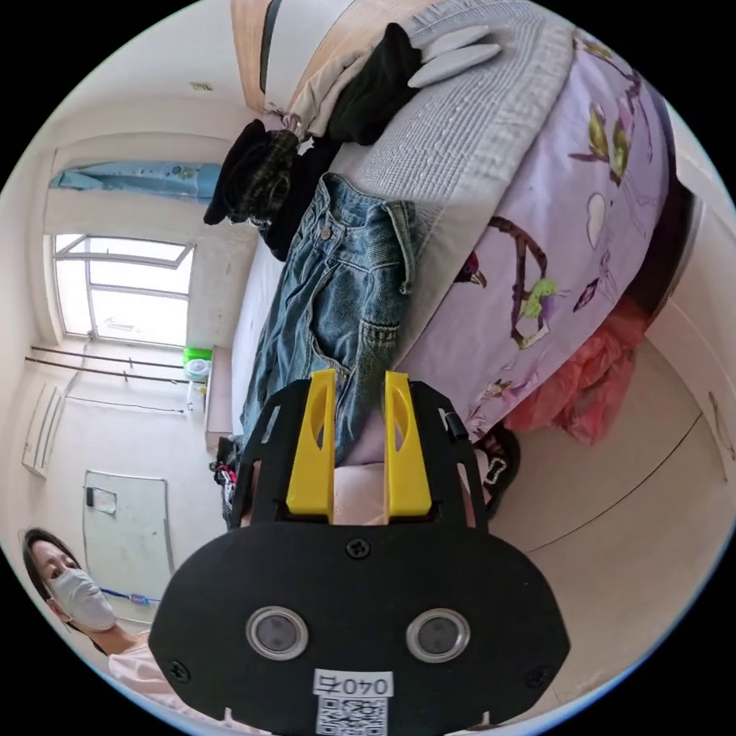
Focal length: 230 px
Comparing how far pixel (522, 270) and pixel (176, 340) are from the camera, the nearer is pixel (522, 270).
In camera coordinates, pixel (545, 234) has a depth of one hundred six millimetres.
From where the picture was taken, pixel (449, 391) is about one hundred eighty-nine millimetres away.
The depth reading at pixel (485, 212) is one hundred thirty-three millimetres.
